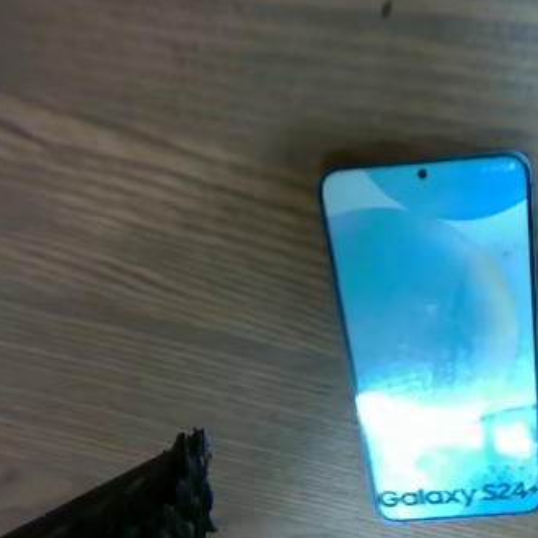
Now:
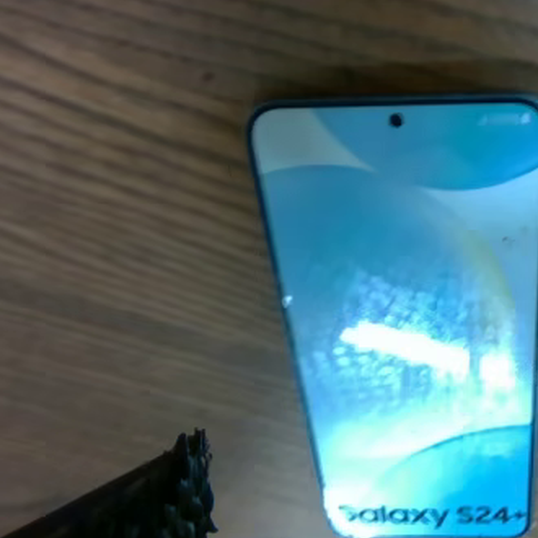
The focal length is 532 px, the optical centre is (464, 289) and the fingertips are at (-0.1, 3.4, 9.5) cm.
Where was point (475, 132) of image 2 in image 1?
[477, 179]
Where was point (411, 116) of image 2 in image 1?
[432, 170]
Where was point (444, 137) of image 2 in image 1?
[456, 183]
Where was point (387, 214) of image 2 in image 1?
[417, 241]
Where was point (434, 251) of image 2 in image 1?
[452, 268]
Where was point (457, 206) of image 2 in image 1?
[467, 231]
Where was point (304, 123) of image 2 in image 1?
[358, 179]
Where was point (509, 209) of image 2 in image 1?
[505, 232]
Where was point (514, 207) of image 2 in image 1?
[508, 231]
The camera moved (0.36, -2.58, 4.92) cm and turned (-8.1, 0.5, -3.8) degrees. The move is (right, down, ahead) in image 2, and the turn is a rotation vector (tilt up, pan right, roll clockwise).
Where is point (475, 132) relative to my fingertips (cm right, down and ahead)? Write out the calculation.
In image 1: (477, 179)
Lens distortion: small
Without the rotation = (477, 179) rotated by (8.1, -0.5, 3.8) degrees = (483, 99)
Disparity in y = 99 - 132 = -33 px
Pixels from centre = 99 - 289 = -190 px
Depth = (focal length · move down - pixels from centre · move ahead) / disparity = (532 · (-2.58) - (-190) · 4.92) / (-33) = (-1372.56 - (-934.8)) / (-33) = -437.76 / (-33) = 13.3 cm
Right of the camera = (x - centre x) · depth / focal length = (475 - 464) · 13.3 / 532 = 0.3 cm
Down from the camera = (y - centre y) · depth / focal length = (132 - 289) · 13.3 / 532 = -3.9 cm
Offset = (right, down, depth) - fingertips = (0.3, -3.9, 13.3) - (-0.1, 3.4, 9.5) = (0.4, -7.3, 3.8) cm
Would closing now pinch that exact spot? no
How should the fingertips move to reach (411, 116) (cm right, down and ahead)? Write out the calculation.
In image 1: (432, 170)
Lens distortion: small
Without the rotation = (432, 170) rotated by (8.1, -0.5, 3.8) degrees = (437, 86)
Disparity in y = 86 - 116 = -30 px
Pixels from centre = 86 - 289 = -203 px
Depth = (focal length · move down - pixels from centre · move ahead) / disparity = (532 · (-2.58) - (-203) · 4.92) / (-30) = (-1372.56 - (-998.76)) / (-30) = -373.8 / (-30) = 12.5 cm
Right of the camera = (x - centre x) · depth / focal length = (411 - 464) · 12.5 / 532 = -1.2 cm
Down from the camera = (y - centre y) · depth / focal length = (116 - 289) · 12.5 / 532 = -4.1 cm
Offset = (right, down, depth) - fingertips = (-1.2, -4.1, 12.5) - (-0.1, 3.4, 9.5) = (-1.1, -7.5, 3.0) cm
Would closing now pinch that exact spot? no
